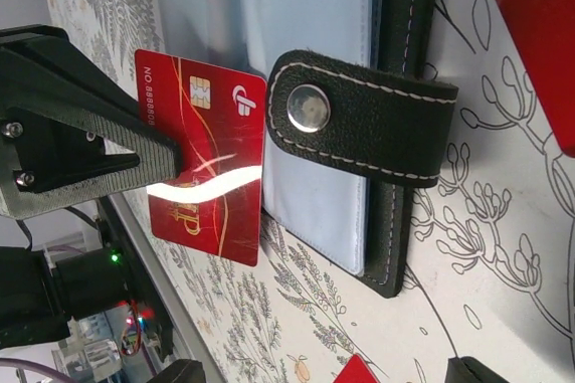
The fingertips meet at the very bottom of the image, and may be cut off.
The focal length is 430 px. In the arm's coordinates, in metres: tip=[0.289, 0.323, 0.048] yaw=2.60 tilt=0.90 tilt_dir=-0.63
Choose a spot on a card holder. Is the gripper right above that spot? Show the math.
Card holder: at (359, 119)
Spot straight below the gripper: (446, 318)
Error right in the picture ≈ -0.004 m
Error up in the picture ≈ 0.055 m
Picture right, in the arm's axes = (cos(yaw), sin(yaw)) = (cos(2.60), sin(2.60)) = (-0.857, 0.516)
Picture up, in the arm's axes = (-sin(yaw), cos(yaw)) = (-0.516, -0.857)
Move = error right * picture right + error up * picture up = -0.004 * (-0.857, 0.516) + 0.055 * (-0.516, -0.857) = (-0.025, -0.049) m
Target = tip + move = (0.289, 0.323) + (-0.025, -0.049) = (0.264, 0.274) m
Distance to move = sqrt((-0.025)^2 + (-0.049)^2) = 0.055 m
Lined up (within 0.02 m)? 0.055 >= 0.02, so no
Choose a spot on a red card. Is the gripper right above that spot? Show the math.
Red card: at (202, 106)
Spot straight below the gripper: (446, 318)
Error right in the picture ≈ -0.100 m
Error up in the picture ≈ 0.051 m
Picture right, in the arm's axes = (cos(yaw), sin(yaw)) = (cos(2.60), sin(2.60)) = (-0.857, 0.516)
Picture up, in the arm's axes = (-sin(yaw), cos(yaw)) = (-0.516, -0.857)
Move = error right * picture right + error up * picture up = -0.100 * (-0.857, 0.516) + 0.051 * (-0.516, -0.857) = (0.059, -0.095) m
Target = tip + move = (0.289, 0.323) + (0.059, -0.095) = (0.348, 0.228) m
Distance to move = sqrt(0.059^2 + (-0.095)^2) = 0.112 m
Lined up (within 0.02 m)? 0.112 >= 0.02, so no
